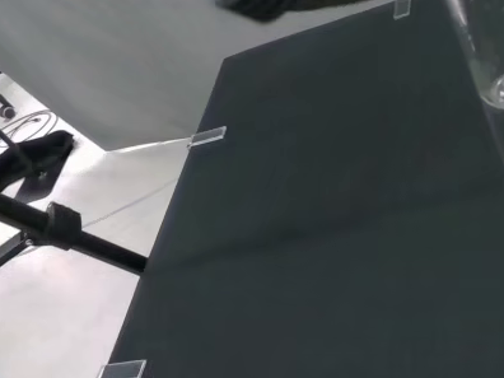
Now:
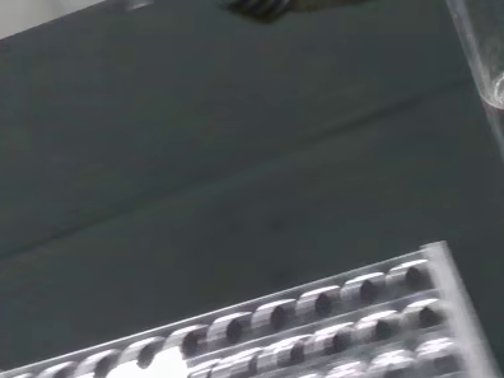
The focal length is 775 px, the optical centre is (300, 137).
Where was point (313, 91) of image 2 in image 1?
out of view
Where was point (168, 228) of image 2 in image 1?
out of view
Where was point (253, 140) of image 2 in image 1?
out of view
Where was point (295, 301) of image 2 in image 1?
out of view
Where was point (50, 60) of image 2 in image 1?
out of view
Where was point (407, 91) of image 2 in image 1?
out of view
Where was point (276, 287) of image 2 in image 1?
out of view
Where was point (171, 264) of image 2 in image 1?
out of view
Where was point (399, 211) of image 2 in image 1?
out of view
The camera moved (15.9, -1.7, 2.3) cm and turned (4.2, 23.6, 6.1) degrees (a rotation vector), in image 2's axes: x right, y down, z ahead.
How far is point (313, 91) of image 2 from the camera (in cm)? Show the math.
In image 1: out of view, so can't triangulate
Depth by eye ~ 63.3 cm
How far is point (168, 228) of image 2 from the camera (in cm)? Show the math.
In image 1: out of view, so can't triangulate
Depth by eye ~ 56.2 cm
